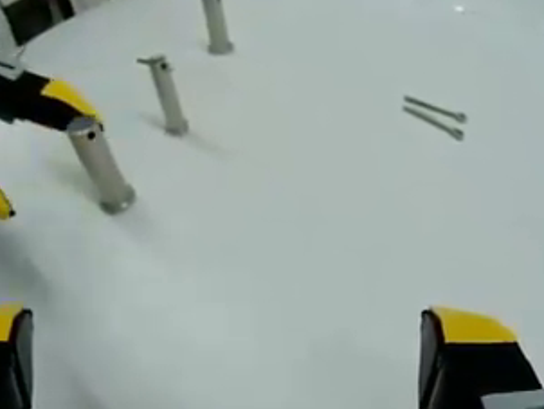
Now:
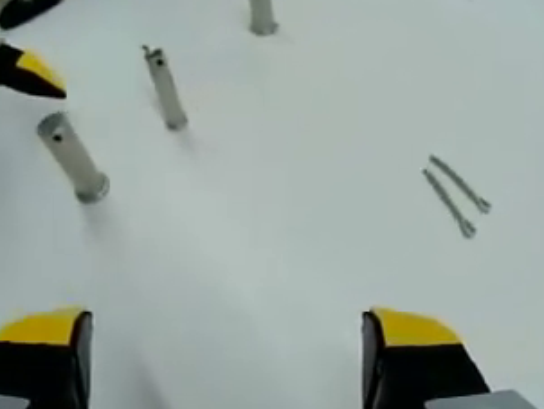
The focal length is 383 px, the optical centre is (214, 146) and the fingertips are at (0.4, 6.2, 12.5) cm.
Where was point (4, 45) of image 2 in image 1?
[27, 73]
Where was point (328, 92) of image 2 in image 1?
[300, 80]
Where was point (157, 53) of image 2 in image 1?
[161, 58]
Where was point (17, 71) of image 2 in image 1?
[42, 100]
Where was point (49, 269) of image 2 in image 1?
[97, 283]
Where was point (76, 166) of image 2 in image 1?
[105, 179]
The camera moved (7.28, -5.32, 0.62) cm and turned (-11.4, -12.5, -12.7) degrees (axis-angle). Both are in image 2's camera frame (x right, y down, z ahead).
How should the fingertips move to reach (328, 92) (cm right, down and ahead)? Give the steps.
Same point in image 1: (300, 80)
Lens distortion: small
With the camera's turn undone = (300, 80) rotated by (11.4, 12.5, 12.7) degrees = (425, 23)
Parallax in x = 425 - 328 = 97 px
Pixels from centre = 425 - 214 = 211 px
Depth = (focal length * move right - pixels from centre * move ahead) / parallax = (383 * 7.28 - 211 * 0.62) / 97 = (2788.24 - 130.82) / 97 = 2657.42 / 97 = 27.4 cm
Right of the camera: about 8.5 cm
Down from the camera: about -4.0 cm
Offset = (right, down, depth) - fingertips = (8.5, -4.0, 27.4) - (0.4, 6.2, 12.5) = (8.1, -10.2, 14.9) cm
Would the fingertips close on that exact spot? no
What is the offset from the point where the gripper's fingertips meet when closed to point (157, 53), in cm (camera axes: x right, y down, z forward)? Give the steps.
Same point in image 1: (161, 58)
Lens distortion: small
With the camera's turn undone = (161, 58) rotated by (11.4, 12.5, 12.7) degrees = (275, -28)
Parallax in x = 275 - 157 = 118 px
Pixels from centre = 275 - 214 = 61 px
Depth = (focal length * move right - pixels from centre * move ahead) / parallax = (383 * 7.28 - 61 * 0.62) / 118 = (2788.24 - 37.82) / 118 = 2750.42 / 118 = 23.3 cm
Right of the camera: about -3.6 cm
Down from the camera: about -5.9 cm
Offset = (right, down, depth) - fingertips = (-3.6, -5.9, 23.3) - (0.4, 6.2, 12.5) = (-4.0, -12.1, 10.8) cm
Would the fingertips close on that exact spot? no
